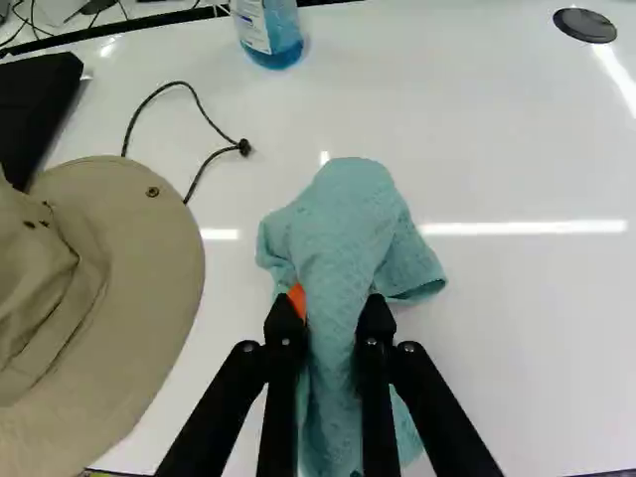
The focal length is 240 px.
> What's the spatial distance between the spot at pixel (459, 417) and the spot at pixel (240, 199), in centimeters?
24.2 cm
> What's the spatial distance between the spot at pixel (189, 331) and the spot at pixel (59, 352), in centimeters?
9.8 cm
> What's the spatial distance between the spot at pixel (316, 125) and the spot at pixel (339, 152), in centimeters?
5.0 cm
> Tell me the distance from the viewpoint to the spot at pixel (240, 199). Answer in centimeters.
24.9 cm
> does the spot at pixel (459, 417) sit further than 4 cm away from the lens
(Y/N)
Y
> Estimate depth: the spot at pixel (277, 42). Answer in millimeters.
293 mm
